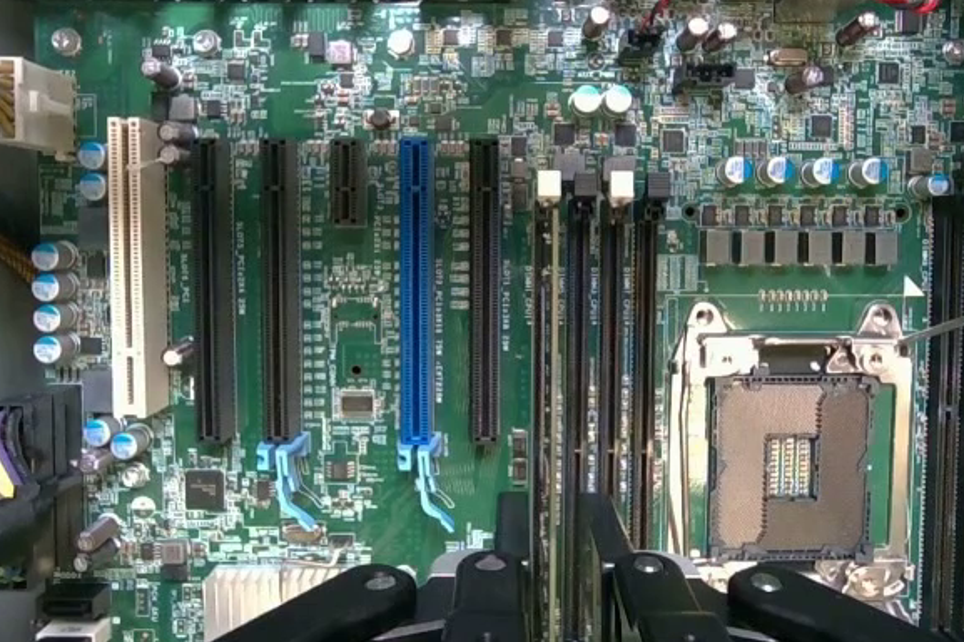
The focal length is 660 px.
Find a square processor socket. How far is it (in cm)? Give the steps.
Location: (787, 473)
Edges: (793, 377), (793, 559)
Size in the image = 559 - 377 = 182 px
True size ≈ 5.8 cm
Depth = focal length · true size / size in the image = 660 · 5.8 / 182 = 21.0 cm
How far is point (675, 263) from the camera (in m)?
0.205
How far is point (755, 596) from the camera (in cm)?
9.8
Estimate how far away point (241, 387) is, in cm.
20.3
